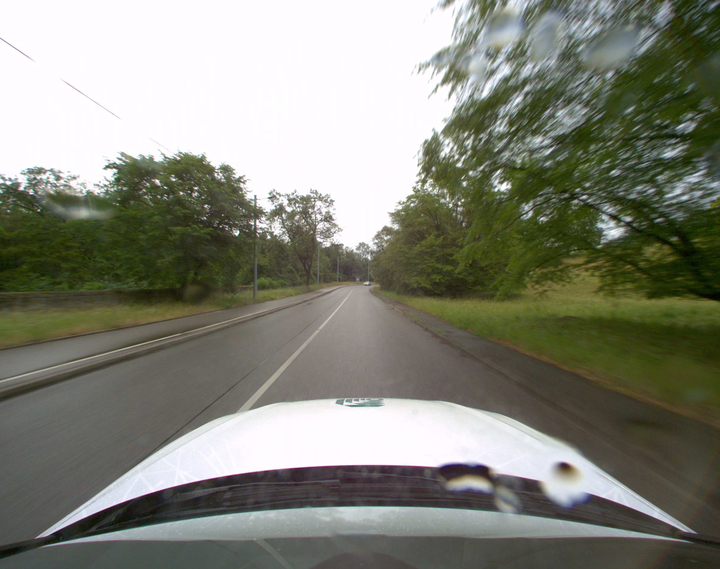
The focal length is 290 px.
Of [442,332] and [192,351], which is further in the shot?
[442,332]

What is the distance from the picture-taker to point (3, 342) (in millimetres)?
6613

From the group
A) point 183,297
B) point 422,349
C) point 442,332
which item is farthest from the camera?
point 183,297

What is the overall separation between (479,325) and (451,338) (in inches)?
80.6

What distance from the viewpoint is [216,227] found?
60.0 ft

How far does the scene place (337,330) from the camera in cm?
1049

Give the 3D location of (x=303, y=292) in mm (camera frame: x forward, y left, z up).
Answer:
(41080, 7978, -1137)

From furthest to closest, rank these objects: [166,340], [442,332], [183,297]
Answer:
1. [183,297]
2. [442,332]
3. [166,340]

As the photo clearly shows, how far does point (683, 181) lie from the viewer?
591 cm

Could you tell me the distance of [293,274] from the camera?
57.5 meters

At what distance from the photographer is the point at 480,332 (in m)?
9.20

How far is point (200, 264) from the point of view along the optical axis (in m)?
18.1

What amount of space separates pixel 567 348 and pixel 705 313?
11.0 metres

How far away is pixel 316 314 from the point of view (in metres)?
16.3

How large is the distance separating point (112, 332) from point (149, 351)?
132 inches

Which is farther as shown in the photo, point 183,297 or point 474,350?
point 183,297

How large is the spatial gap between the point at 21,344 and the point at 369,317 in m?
11.7

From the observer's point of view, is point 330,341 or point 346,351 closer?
point 346,351

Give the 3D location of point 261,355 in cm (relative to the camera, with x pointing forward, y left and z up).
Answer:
(647, 221, -157)

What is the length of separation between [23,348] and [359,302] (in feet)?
70.4

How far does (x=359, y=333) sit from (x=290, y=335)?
7.37 feet

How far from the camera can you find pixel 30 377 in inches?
182

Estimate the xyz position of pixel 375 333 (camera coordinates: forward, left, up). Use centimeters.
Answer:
(989, -52, -164)
